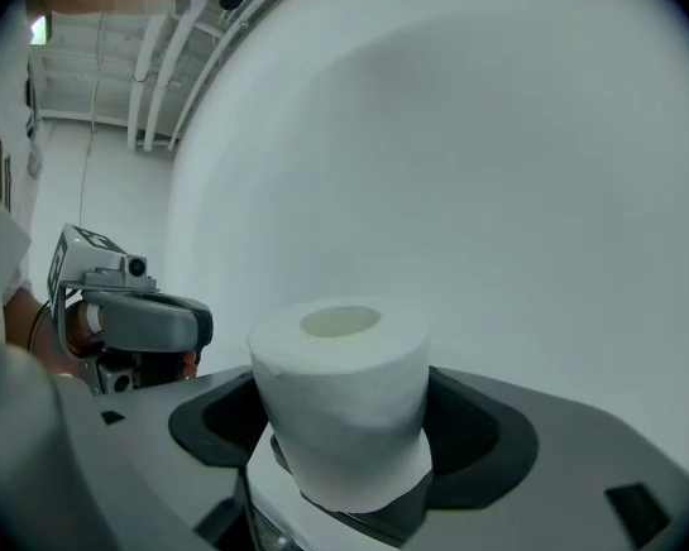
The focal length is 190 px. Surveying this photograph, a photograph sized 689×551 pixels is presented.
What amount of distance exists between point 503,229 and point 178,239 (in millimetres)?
1143

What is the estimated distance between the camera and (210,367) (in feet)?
1.69

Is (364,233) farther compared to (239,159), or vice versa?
(239,159)

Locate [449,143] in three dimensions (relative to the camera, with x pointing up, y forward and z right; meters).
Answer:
(0.120, 0.140, 0.096)

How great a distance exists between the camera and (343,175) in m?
0.20

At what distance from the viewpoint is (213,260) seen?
0.45 meters

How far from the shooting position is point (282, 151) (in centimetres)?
27.2

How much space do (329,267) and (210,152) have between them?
0.70 meters

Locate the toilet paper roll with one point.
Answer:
(341, 406)

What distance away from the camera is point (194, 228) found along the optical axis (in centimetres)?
58.5

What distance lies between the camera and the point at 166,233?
42.05 inches

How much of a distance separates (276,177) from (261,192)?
4.7cm

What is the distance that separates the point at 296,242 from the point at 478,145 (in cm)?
23.0

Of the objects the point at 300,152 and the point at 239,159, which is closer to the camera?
the point at 300,152

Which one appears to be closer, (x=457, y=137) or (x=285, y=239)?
(x=457, y=137)

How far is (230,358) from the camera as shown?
40.2 centimetres

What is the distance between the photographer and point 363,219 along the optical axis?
7.54 inches

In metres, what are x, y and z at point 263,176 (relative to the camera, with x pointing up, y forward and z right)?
(0.178, 0.303, -0.145)
